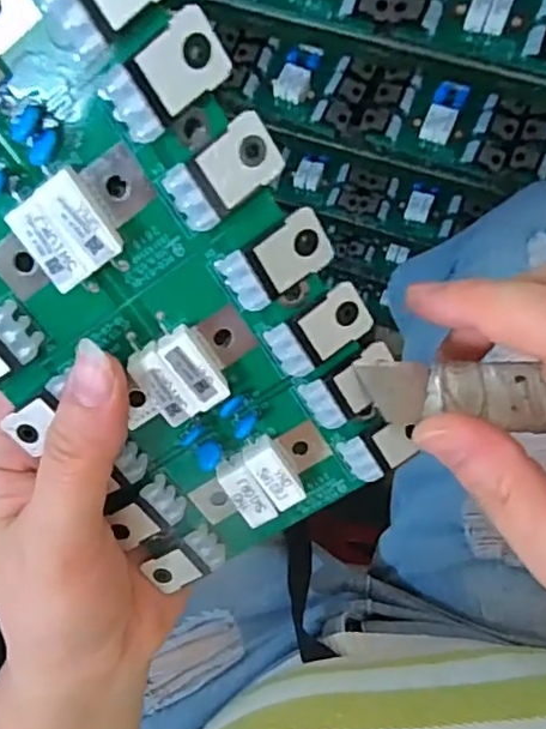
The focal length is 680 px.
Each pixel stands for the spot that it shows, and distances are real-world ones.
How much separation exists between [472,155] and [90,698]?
46.2cm

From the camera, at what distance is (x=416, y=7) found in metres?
0.434

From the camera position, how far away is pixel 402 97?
558 millimetres

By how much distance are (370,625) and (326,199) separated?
388 mm

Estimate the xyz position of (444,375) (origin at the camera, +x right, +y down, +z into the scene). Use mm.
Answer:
(48, 6, 205)

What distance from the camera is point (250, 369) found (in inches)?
7.88

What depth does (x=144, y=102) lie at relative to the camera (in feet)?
0.540

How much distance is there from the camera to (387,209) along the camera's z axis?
665mm

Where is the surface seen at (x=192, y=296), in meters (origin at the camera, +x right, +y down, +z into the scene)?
(-0.023, -0.017, 0.190)

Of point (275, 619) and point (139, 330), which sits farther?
point (275, 619)

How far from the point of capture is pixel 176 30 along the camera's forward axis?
16.2 cm

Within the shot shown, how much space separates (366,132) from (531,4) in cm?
13.8

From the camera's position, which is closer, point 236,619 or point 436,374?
point 436,374

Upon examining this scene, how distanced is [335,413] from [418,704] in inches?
4.82

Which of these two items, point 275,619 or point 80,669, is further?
point 275,619

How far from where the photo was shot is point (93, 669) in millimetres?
201

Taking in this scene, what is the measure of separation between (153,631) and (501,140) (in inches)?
17.77

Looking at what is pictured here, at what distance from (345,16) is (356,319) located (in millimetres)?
304

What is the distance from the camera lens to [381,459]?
212mm

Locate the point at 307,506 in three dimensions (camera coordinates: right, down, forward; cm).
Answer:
(1.1, 4.8, 22.2)

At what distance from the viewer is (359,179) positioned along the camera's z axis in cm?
67.8
